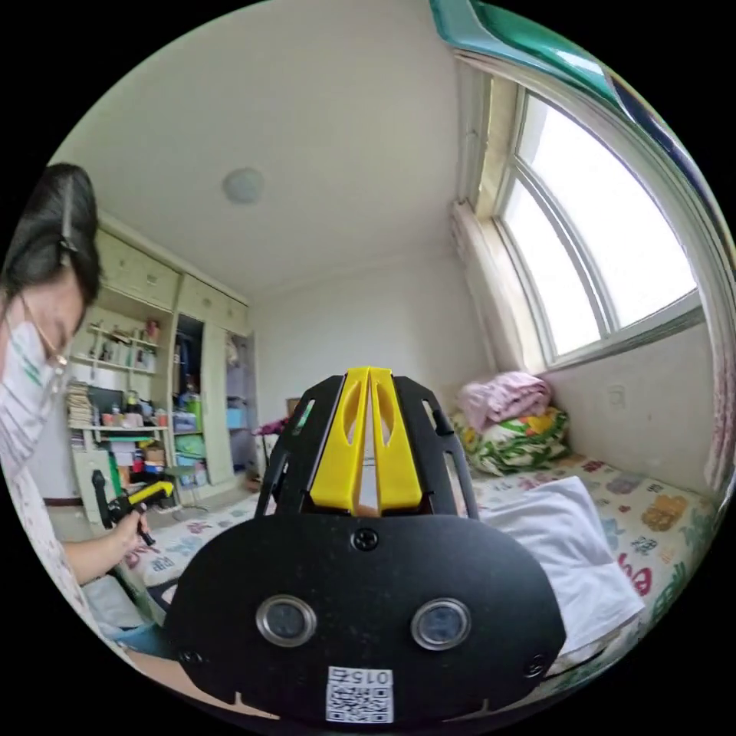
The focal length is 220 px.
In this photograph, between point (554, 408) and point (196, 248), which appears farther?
point (196, 248)

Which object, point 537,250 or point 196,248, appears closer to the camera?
point 537,250

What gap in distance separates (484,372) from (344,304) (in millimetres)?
1956

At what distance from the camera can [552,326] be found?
55.27 inches

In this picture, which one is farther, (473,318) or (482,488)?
(473,318)

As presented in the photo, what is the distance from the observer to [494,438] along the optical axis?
1.121 metres

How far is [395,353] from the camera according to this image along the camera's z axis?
2.560m

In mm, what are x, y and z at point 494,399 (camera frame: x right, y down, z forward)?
(797, 153, 1242)

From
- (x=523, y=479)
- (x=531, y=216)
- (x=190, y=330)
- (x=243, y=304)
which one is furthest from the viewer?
(x=243, y=304)

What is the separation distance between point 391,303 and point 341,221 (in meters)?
1.165

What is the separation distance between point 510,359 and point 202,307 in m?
3.672

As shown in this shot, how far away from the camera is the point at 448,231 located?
7.748 feet

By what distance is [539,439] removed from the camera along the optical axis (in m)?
1.027

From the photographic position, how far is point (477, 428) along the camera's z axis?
1.278m

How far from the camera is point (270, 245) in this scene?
2.261 meters

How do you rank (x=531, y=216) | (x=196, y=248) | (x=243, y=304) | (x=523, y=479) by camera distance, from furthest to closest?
(x=243, y=304) → (x=196, y=248) → (x=531, y=216) → (x=523, y=479)

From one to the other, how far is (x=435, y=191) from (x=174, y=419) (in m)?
3.914

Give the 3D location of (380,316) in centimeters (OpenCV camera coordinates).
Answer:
(14.8, -73.4, 267.5)

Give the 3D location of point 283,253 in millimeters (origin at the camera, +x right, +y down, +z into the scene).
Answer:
(-1106, -1567, 2445)

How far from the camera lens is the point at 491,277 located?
1.677m

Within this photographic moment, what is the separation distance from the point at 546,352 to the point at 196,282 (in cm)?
408.3

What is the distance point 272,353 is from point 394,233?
7.671 ft

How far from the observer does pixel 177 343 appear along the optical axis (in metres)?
2.115
